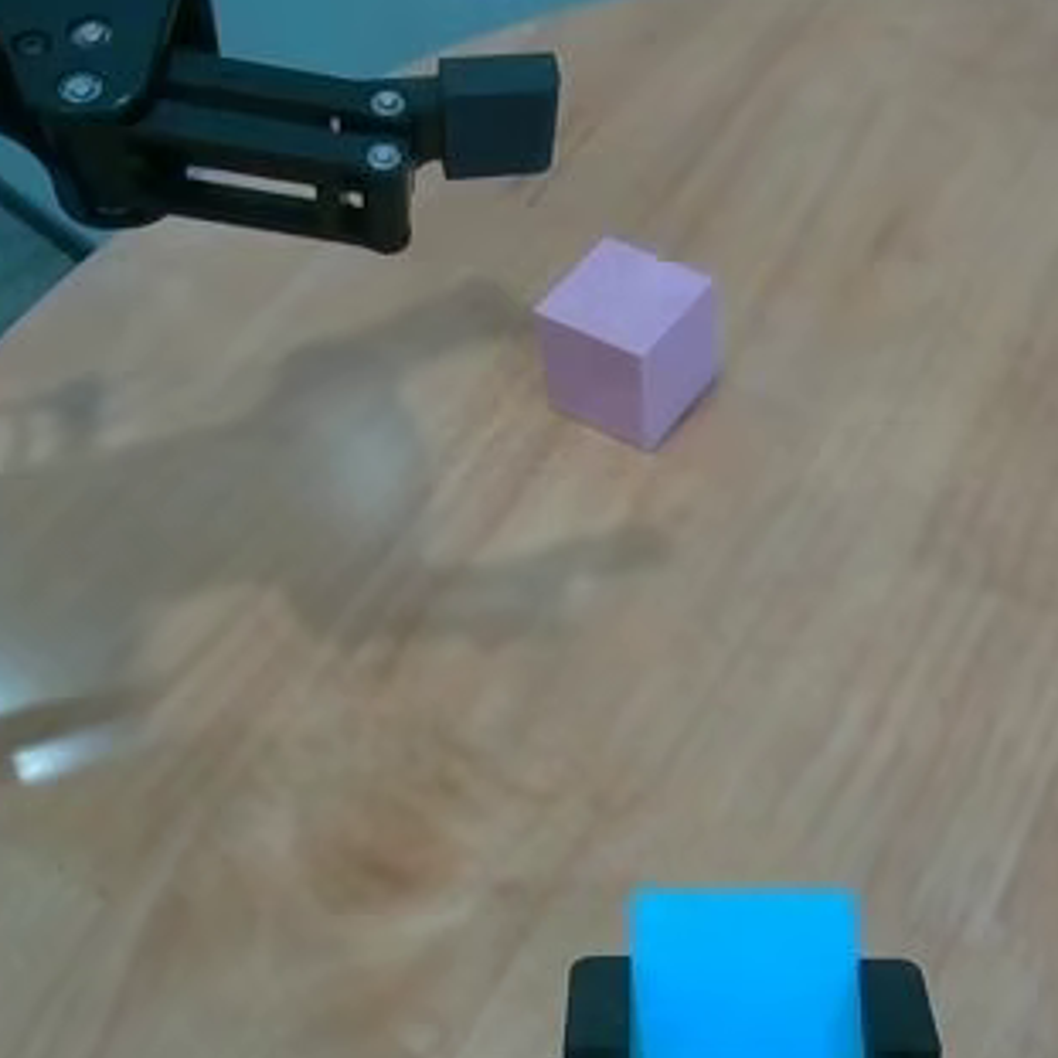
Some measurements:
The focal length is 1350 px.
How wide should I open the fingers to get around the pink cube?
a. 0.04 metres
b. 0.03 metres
a. 0.04 metres
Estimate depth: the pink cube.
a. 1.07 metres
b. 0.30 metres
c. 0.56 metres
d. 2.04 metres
b. 0.30 metres
